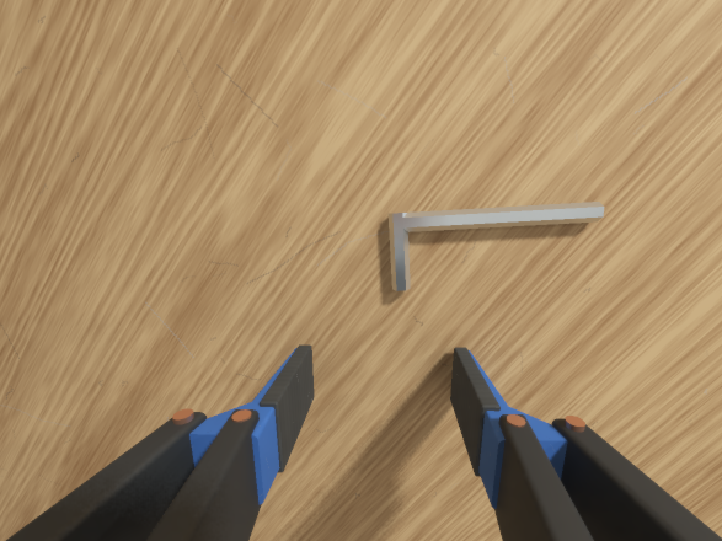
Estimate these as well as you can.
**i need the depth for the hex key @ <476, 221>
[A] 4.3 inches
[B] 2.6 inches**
[A]

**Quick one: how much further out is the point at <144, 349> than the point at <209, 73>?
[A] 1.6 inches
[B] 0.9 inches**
[B]

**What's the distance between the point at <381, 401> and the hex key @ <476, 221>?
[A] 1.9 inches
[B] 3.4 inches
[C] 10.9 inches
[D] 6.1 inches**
[B]

